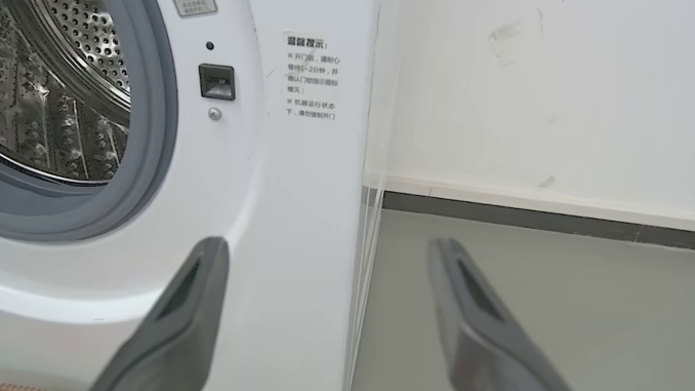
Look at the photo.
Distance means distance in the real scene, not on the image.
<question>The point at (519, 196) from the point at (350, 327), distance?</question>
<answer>~65.6 centimetres</answer>
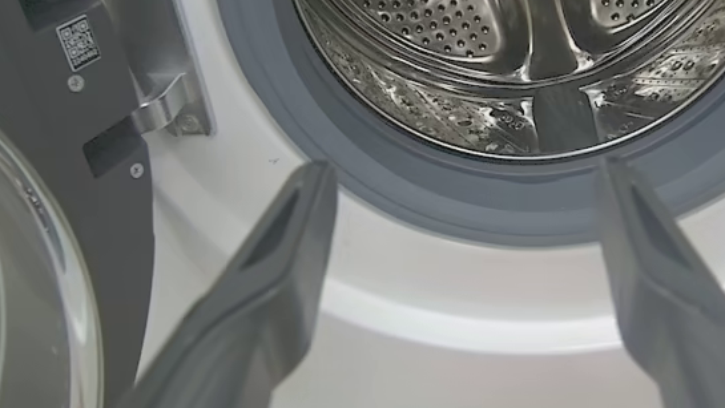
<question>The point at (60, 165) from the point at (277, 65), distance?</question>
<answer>~11.6 centimetres</answer>
